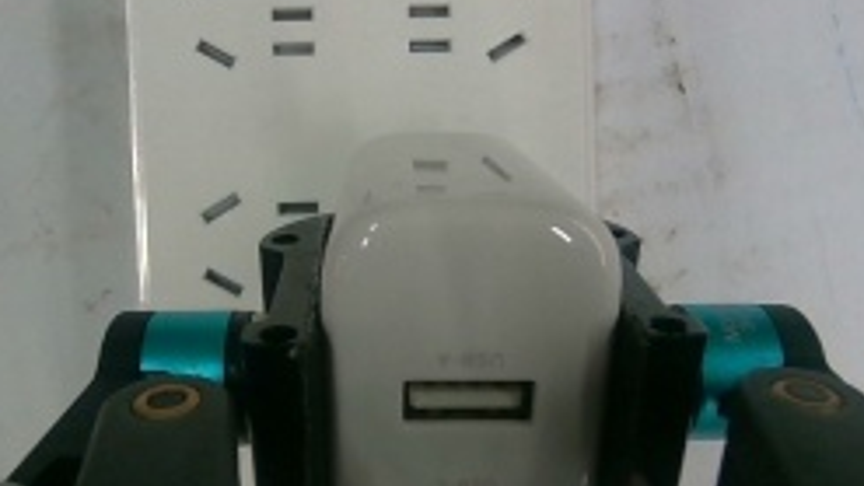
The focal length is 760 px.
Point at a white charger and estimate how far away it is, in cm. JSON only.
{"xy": [470, 284], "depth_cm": 8.1}
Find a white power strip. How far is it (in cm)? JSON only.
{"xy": [341, 22], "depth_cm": 14.0}
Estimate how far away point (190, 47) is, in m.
0.140
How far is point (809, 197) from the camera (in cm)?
17.3
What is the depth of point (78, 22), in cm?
16.7
